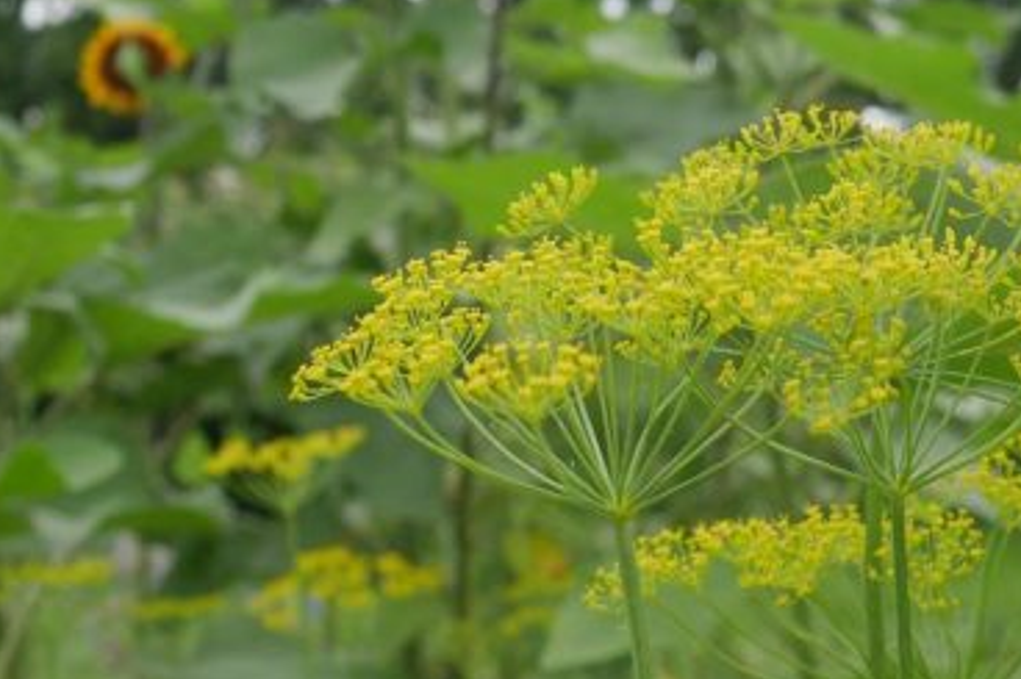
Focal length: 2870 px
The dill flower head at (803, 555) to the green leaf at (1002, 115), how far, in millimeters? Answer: 497
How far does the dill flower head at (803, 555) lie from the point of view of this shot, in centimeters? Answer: 64.3
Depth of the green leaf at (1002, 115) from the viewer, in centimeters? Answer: 112.0
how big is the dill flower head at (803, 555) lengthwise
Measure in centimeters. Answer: 8.9
